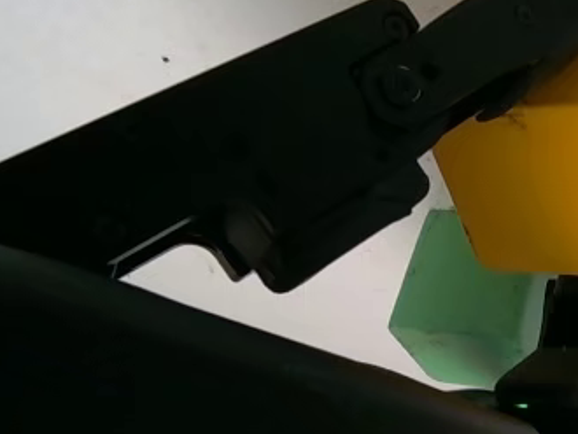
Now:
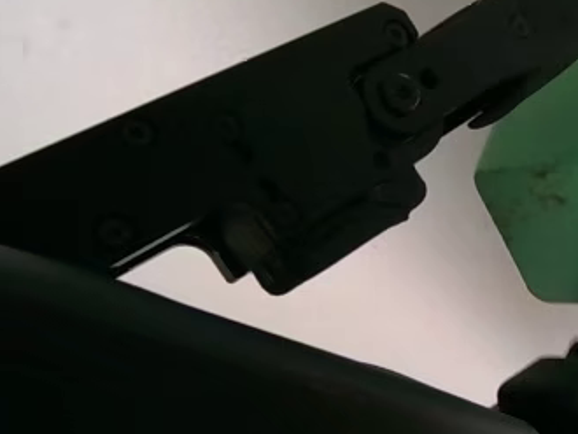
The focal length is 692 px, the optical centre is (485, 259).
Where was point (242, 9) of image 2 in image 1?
hidden
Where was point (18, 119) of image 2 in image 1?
hidden
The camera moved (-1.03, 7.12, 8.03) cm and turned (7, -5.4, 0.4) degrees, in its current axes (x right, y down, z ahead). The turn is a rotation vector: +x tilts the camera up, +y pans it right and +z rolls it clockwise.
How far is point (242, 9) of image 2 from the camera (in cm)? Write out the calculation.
Same point in image 1: hidden, so can't triangulate
Depth by eye ≈ 19.9 cm
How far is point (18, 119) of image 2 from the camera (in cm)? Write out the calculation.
Same point in image 1: hidden, so can't triangulate
Depth by eye ≈ 28.2 cm
